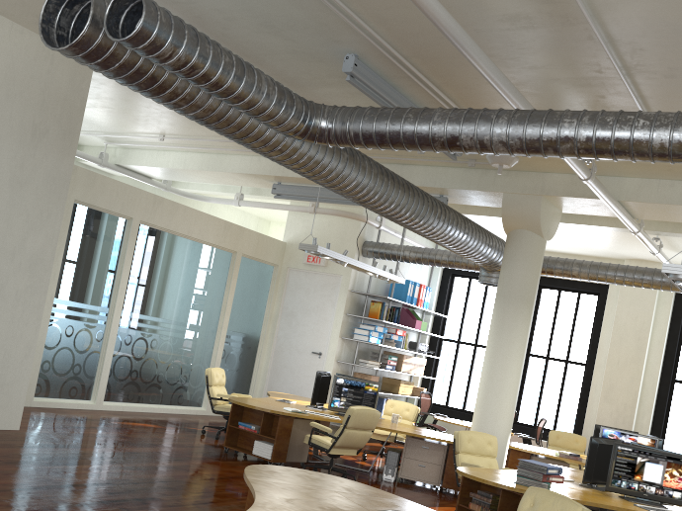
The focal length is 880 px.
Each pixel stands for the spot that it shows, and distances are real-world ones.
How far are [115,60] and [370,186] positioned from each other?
13.4 ft

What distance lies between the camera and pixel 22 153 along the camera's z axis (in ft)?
30.9

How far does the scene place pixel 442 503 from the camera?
1129 centimetres

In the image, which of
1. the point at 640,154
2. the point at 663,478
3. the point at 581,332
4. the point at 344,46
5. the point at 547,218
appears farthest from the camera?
the point at 581,332

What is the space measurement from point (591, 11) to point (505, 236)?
11214 millimetres

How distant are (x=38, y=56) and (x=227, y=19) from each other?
2.72 metres

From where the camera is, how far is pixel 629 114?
21.2ft

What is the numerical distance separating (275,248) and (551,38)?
10219 millimetres

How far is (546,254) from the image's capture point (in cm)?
1883

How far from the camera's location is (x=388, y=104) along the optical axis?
9.25 m

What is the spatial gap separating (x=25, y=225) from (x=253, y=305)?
297 inches

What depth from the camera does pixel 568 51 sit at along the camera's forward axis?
7.61 metres

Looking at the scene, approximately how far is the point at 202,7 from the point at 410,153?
4889mm

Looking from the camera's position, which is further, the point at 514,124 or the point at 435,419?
the point at 435,419

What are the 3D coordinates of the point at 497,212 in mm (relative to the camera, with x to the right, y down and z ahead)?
(2530, -705, 14966)

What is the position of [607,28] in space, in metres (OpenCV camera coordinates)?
(1.97, -1.70, 7.01)

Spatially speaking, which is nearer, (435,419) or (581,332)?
(435,419)

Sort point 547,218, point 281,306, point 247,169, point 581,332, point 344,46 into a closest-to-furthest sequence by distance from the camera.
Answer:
point 344,46, point 547,218, point 247,169, point 281,306, point 581,332

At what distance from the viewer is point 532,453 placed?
13.4 metres

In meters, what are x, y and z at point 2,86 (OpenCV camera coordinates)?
(-3.62, -1.83, 9.09)

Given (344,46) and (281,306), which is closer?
(344,46)

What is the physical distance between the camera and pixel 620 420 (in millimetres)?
17386

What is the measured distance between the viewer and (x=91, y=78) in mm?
10223
